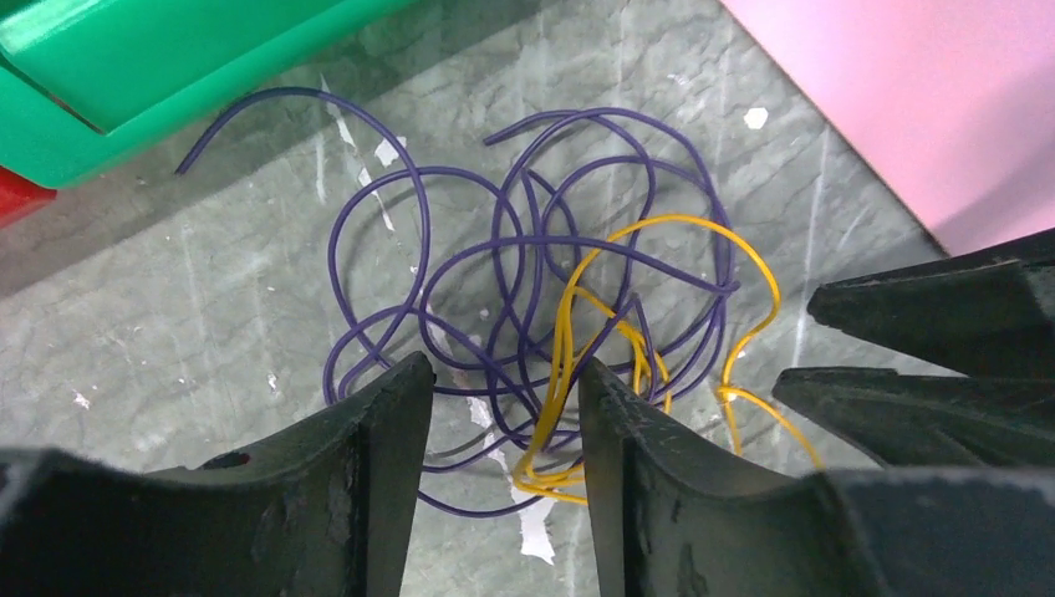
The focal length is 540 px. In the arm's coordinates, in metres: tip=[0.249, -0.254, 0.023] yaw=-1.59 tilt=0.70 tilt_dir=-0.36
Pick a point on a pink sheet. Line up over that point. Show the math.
Pink sheet: at (924, 74)
Going straight down, the gripper lands at: (491, 346)
Error right in the picture: about 0.147 m
Error up in the picture: about 0.085 m
Picture right, in the arm's axes = (cos(yaw), sin(yaw)) = (cos(-1.59), sin(-1.59)) = (-0.019, -1.000)
Picture up, in the arm's axes = (-sin(yaw), cos(yaw)) = (1.000, -0.019)
Move = error right * picture right + error up * picture up = 0.147 * (-0.019, -1.000) + 0.085 * (1.000, -0.019) = (0.082, -0.149) m
Goal = tip + move = (0.249, -0.254) + (0.082, -0.149) = (0.331, -0.403) m
Length of the move = sqrt(0.082^2 + (-0.149)^2) = 0.170 m
Lined up to begin with (within 0.02 m)? 0.170 >= 0.02, so no
